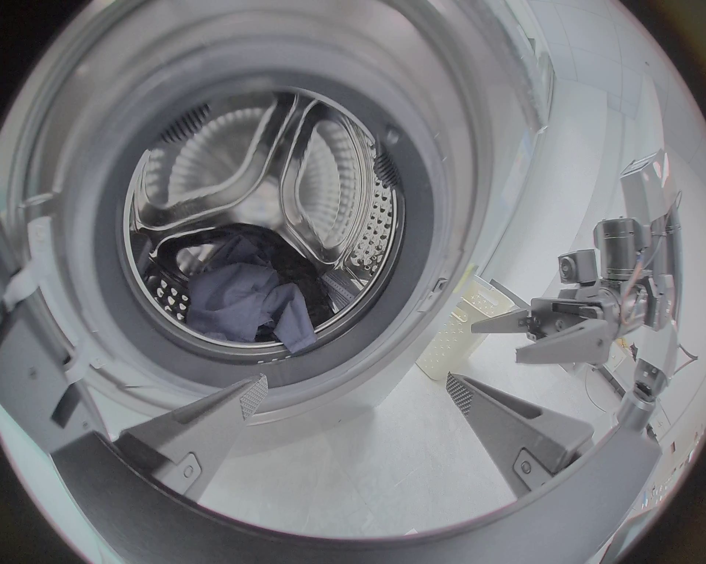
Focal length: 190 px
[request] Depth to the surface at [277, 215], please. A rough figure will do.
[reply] 36 cm.
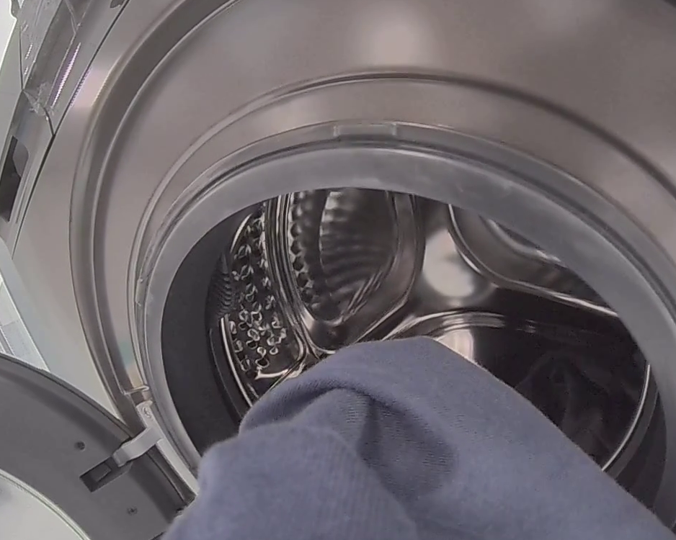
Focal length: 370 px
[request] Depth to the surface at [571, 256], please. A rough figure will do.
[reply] 11 cm.
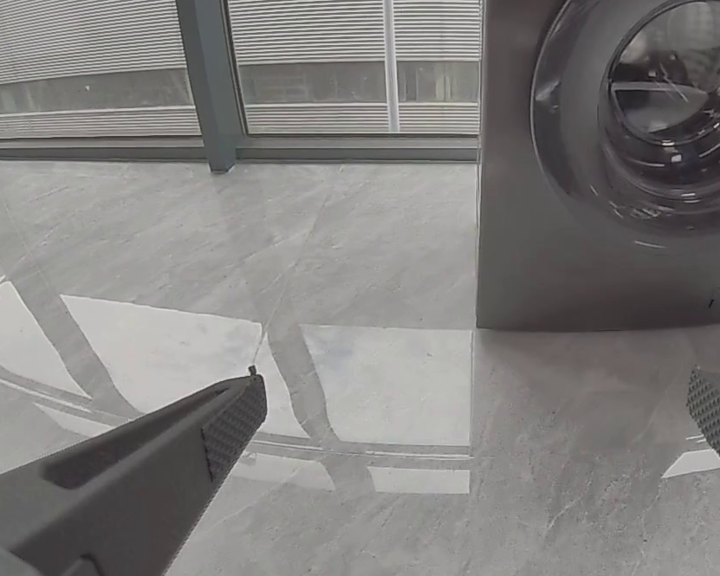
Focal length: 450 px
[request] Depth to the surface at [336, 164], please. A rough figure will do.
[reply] 137 cm.
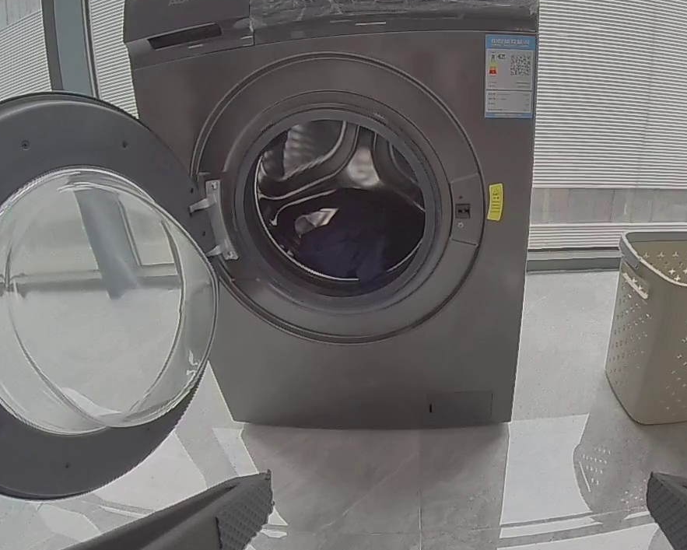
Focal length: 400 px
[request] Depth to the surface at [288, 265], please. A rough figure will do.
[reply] 70 cm.
